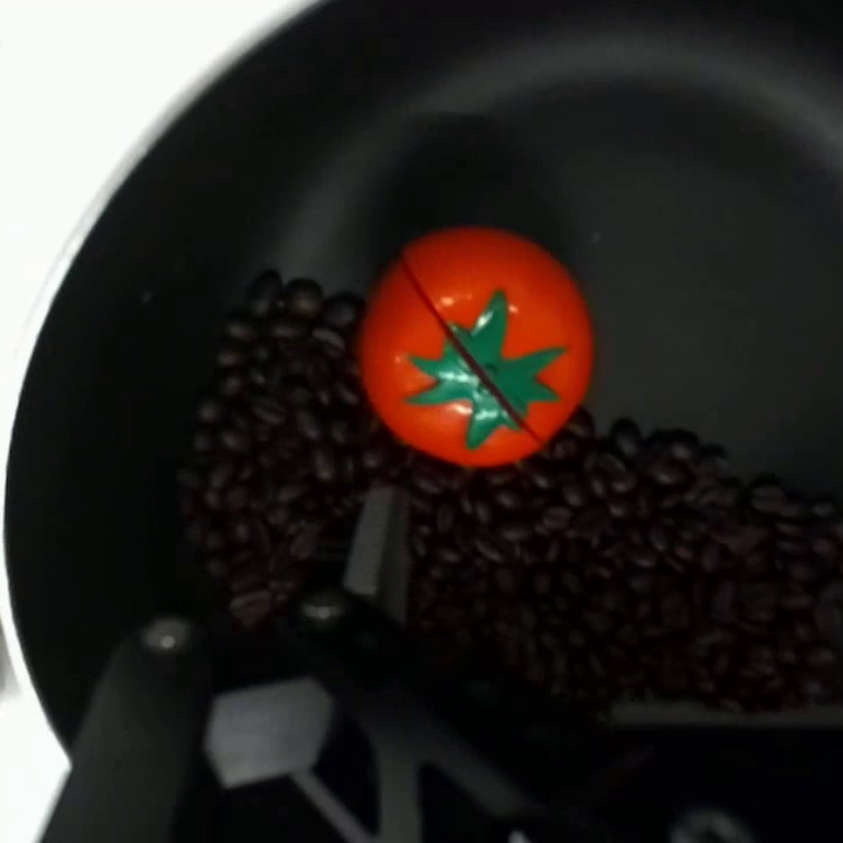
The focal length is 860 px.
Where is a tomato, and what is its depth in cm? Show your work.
Location: (478, 343)
Endpoints: (367, 302), (585, 389)
Size in pixels = √((585 - 367)² + (389 - 302)²) = 235 px
Real size ≈ 5.6 cm
Distance from the camera = focal length · real size / size in pixels = 860 · 5.6 / 235 = 20.5 cm
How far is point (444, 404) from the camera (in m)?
0.20
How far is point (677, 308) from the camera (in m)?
0.24
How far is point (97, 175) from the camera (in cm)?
23.6
